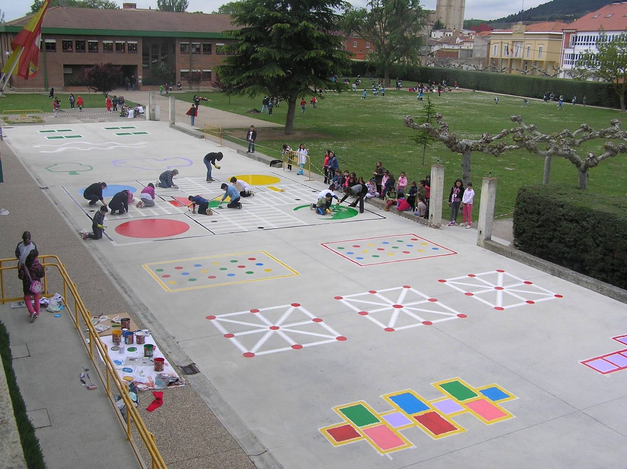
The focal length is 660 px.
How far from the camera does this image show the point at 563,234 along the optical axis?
18.0 meters

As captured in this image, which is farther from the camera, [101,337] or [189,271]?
[189,271]

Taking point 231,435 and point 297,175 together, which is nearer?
point 231,435

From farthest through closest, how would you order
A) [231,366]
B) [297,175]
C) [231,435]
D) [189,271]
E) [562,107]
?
[562,107] → [297,175] → [189,271] → [231,366] → [231,435]

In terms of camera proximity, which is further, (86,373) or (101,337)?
(101,337)

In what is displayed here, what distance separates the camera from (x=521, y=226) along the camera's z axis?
19312mm

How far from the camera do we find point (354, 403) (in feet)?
35.7

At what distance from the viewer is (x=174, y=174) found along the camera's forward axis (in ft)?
83.9

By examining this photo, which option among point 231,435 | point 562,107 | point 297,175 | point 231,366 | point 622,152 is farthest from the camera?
point 562,107

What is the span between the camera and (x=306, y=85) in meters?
39.1

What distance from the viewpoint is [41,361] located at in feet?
35.4

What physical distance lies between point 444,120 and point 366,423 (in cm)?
4580

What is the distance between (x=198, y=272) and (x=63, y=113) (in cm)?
3776

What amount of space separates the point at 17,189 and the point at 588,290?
19983 mm

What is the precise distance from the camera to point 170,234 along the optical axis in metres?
20.2

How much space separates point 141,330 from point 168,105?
152 ft

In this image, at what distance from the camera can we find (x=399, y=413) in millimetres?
10625

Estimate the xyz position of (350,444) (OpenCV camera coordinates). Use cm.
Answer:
(54, 308, 977)

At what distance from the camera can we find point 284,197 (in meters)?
25.4

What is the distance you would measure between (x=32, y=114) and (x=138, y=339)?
132 feet

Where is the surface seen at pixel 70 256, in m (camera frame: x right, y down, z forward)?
(-6.34, 0.57, 17.34)

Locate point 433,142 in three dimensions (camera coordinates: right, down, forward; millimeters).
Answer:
(7025, -5381, 39000)

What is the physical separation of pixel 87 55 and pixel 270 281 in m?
62.9
